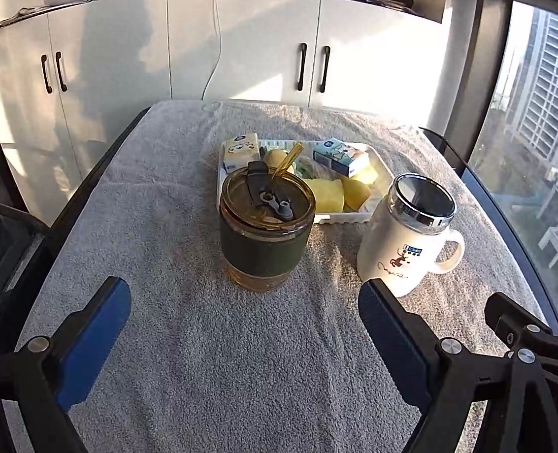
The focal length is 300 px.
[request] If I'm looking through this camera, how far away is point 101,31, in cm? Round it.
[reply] about 59 cm
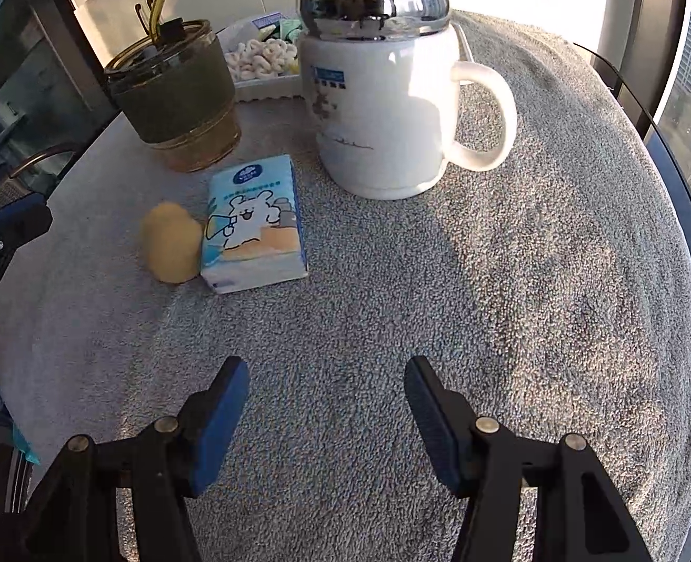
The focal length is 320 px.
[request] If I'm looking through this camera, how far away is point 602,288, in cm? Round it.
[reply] about 14 cm
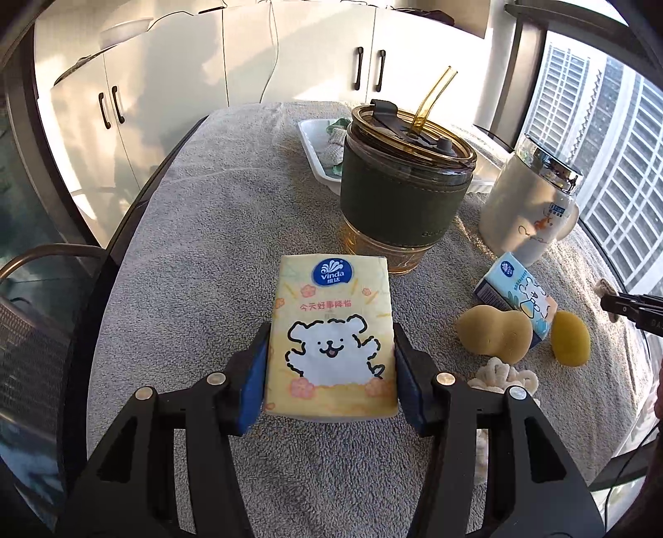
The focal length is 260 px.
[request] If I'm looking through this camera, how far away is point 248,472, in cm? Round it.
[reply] about 10 cm
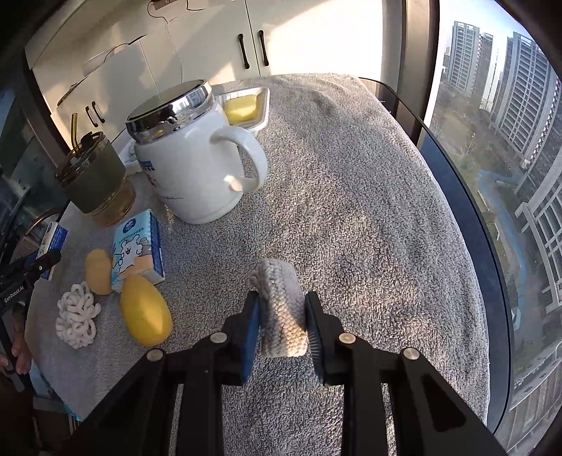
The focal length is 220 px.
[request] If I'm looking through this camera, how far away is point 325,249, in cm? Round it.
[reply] about 17 cm
